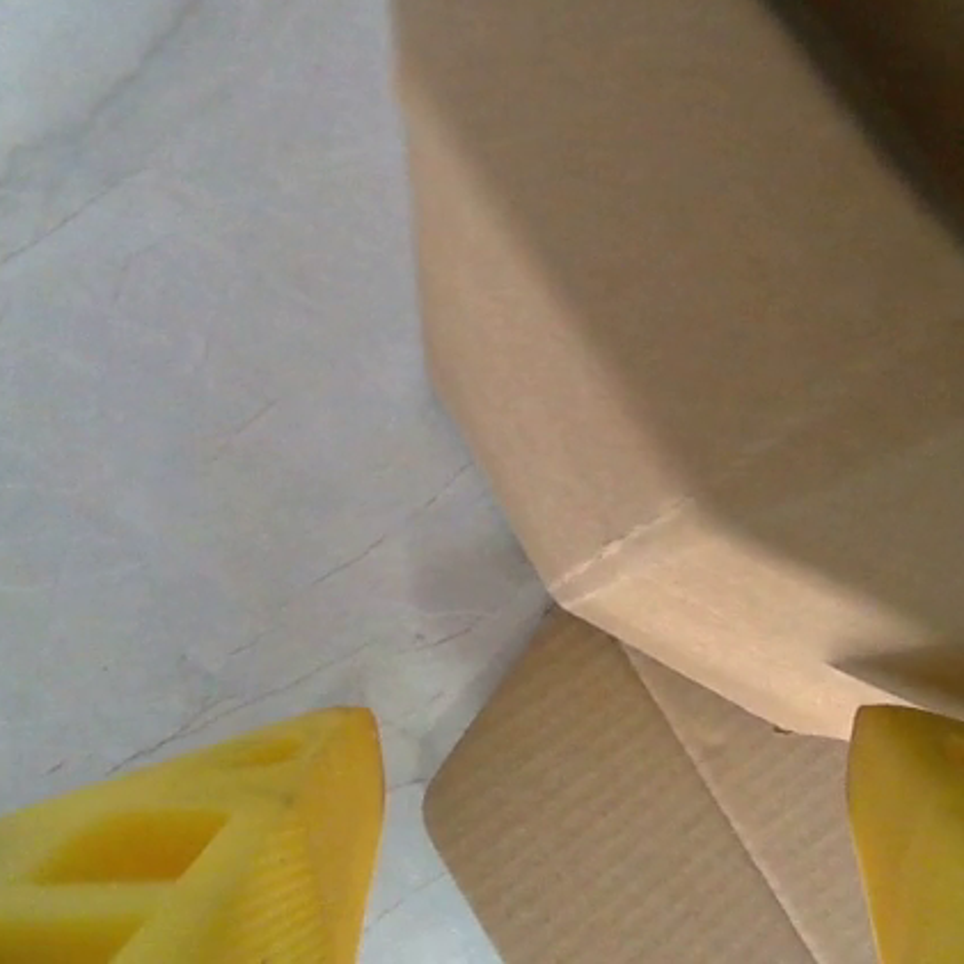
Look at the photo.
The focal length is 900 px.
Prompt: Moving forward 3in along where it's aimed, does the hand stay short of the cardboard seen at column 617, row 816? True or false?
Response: False

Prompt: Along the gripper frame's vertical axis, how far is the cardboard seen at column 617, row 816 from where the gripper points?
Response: Down: 2.8in

